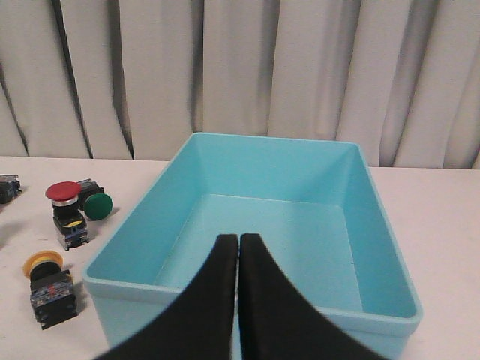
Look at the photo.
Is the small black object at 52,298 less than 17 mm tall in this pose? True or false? false
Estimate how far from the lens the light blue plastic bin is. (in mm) 545 mm
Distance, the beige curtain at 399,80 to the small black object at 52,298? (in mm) 569 mm
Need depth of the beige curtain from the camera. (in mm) 603 mm
